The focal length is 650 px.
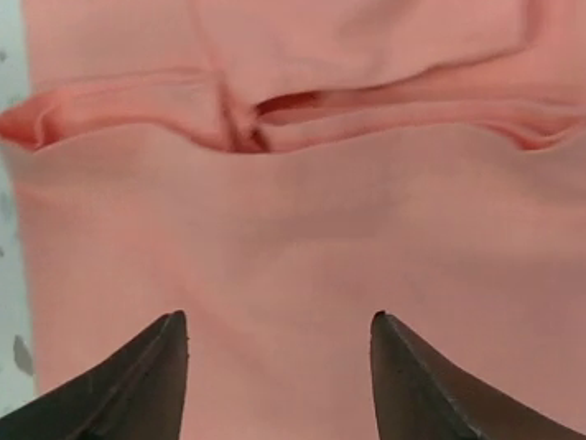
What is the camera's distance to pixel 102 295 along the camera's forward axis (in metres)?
0.282

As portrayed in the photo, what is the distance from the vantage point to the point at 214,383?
25.5cm

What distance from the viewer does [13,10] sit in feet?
0.916

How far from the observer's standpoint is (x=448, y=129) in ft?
0.691

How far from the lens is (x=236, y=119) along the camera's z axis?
0.229m

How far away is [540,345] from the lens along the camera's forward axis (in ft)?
0.680

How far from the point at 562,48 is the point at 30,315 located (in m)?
0.245

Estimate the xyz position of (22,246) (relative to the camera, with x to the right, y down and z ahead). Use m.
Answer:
(-0.123, 0.012, 0.292)

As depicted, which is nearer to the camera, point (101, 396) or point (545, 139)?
point (101, 396)

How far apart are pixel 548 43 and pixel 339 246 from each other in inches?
3.75

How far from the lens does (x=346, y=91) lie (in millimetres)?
224

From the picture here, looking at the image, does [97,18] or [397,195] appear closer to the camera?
[397,195]

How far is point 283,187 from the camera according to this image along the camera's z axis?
9.24 inches

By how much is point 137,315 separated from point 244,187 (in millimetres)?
79

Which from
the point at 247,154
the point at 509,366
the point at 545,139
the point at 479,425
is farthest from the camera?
the point at 247,154

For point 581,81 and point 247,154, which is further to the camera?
point 247,154

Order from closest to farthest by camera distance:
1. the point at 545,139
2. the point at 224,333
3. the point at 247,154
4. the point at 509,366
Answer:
the point at 545,139, the point at 509,366, the point at 247,154, the point at 224,333

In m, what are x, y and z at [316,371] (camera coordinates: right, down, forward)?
(0.009, 0.057, 0.240)

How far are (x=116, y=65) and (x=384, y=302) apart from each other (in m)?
0.141

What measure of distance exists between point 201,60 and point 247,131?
0.114ft

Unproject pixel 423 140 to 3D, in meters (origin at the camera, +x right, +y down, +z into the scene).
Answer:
(0.043, -0.026, 0.216)

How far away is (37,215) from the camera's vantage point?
0.282 meters
